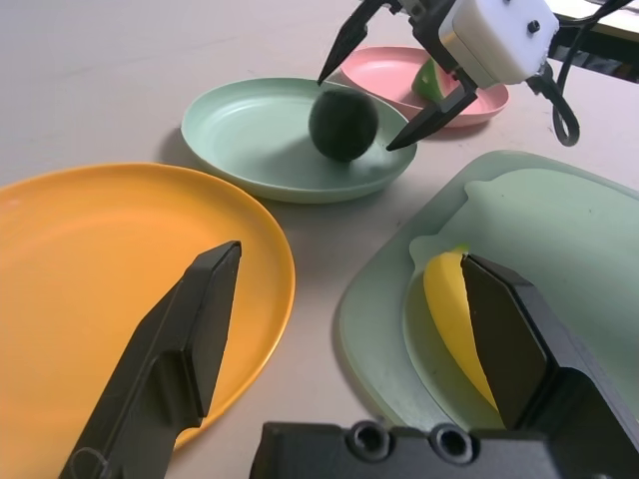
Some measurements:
Could you figure out which of the point at (255, 96) and the pink plate located at (384, 70) is farther away?
(A) the point at (255, 96)
(B) the pink plate located at (384, 70)
B

What's the distance to the point at (628, 286) from the camera position?
(A) 46.5 cm
(B) 25.8 cm
B

Judge whether the point at (259, 100) lies more than 20 cm away from the camera.
(A) No
(B) Yes
B

Work out how far the point at (525, 99) is from the camera's viewpoint.
(A) 47.3 cm
(B) 25.3 cm
(C) 13.5 cm
A

Tell me whether the point at (481, 45) is closer to the camera than the point at (381, 84).
(A) No
(B) Yes
B

does the point at (505, 132) sit further than 20 cm away from the lens
(A) No
(B) Yes
B

